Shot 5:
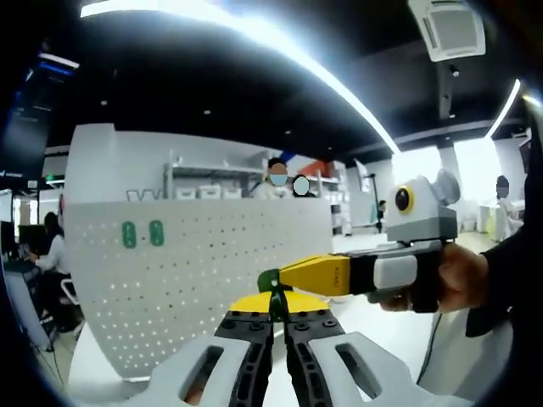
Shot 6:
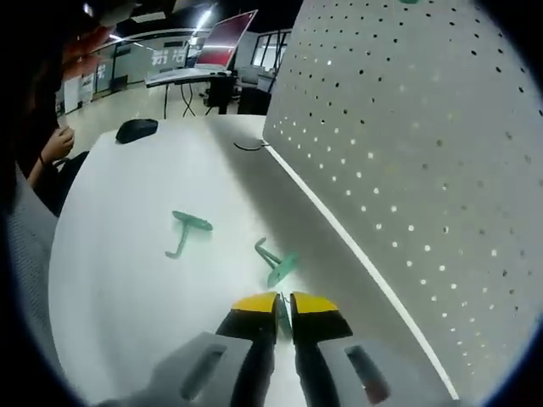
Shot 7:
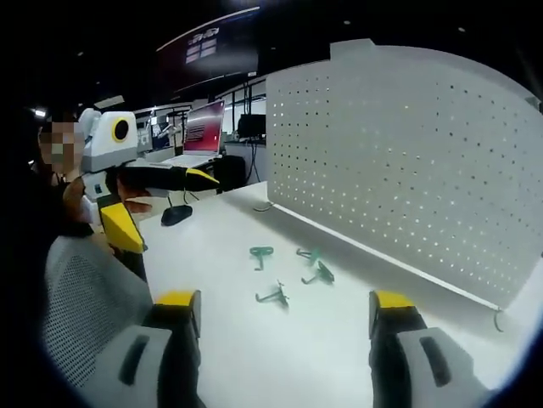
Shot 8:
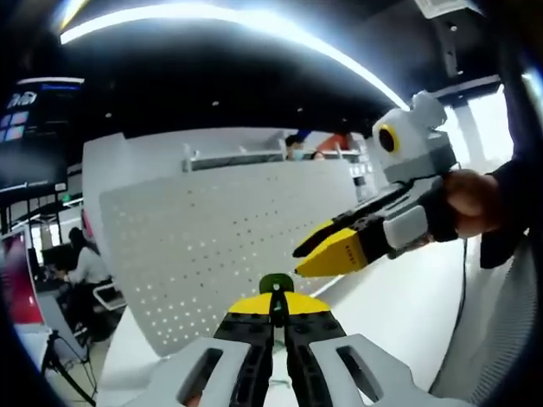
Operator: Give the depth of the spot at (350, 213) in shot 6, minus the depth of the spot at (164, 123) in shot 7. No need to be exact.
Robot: -13 feet.
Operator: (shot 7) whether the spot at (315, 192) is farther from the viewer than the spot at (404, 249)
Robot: Yes.
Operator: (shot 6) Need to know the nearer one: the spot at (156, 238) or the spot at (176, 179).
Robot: The spot at (156, 238).
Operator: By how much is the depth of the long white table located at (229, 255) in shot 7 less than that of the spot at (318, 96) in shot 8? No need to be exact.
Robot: 8 feet.
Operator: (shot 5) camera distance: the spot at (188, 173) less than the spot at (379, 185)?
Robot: Yes.
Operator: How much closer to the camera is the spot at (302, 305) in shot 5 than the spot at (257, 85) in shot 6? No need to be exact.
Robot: 7 feet.
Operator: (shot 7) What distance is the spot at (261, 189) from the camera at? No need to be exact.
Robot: Approximately 2 feet.
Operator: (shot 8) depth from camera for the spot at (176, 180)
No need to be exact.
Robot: Approximately 1 foot.
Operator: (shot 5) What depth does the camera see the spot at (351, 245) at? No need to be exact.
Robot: Approximately 5 feet.
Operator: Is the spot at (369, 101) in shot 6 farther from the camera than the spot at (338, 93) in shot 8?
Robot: No.
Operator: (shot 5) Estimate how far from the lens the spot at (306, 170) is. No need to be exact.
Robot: Approximately 14 feet.
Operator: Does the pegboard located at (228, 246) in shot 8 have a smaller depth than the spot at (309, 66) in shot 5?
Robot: Yes.
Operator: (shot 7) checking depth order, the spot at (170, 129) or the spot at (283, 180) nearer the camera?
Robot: The spot at (283, 180).
